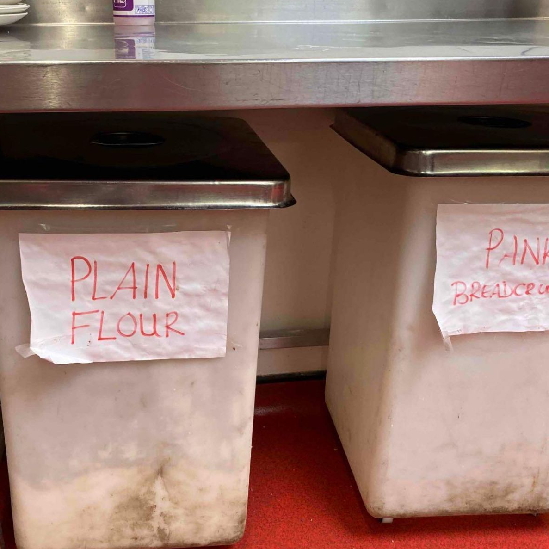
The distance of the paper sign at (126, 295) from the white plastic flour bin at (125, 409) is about 7.6 inches.
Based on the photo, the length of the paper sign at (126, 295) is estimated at 11.1 inches.
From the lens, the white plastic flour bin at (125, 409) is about 49.8 inches away.
